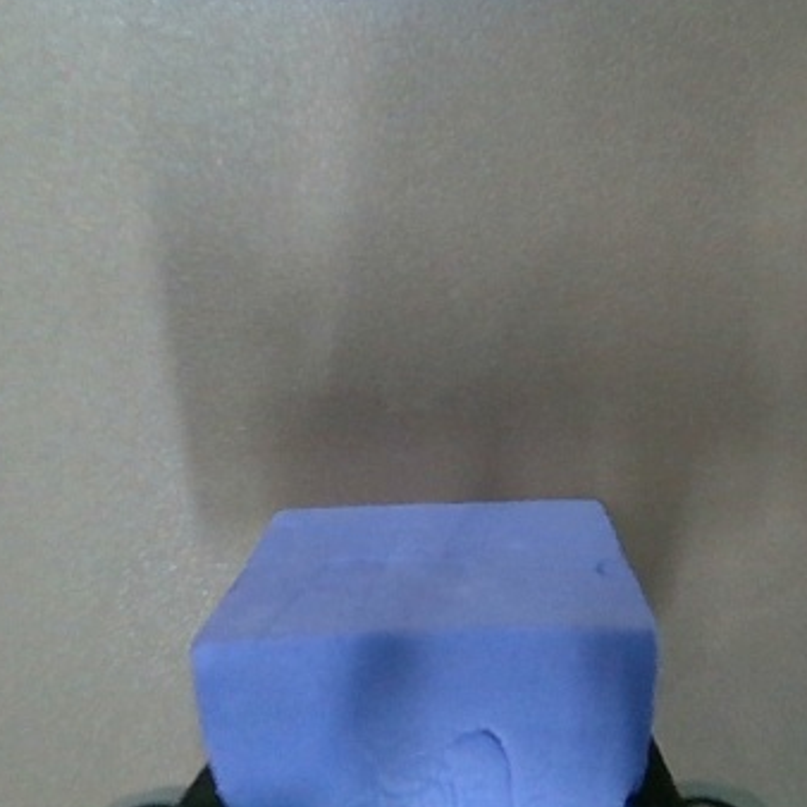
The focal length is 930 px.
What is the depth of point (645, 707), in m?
0.115
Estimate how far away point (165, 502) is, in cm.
16.8
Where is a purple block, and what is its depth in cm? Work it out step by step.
Pixel: (423, 679)
Opposite edges: (204, 730), (648, 730)
Apparent size = 648 − 204 = 444 px
True size ≈ 5.4 cm
Depth = focal length × true size / apparent size = 930 × 5.4 / 444 = 11.3 cm
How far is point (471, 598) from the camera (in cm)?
12.1
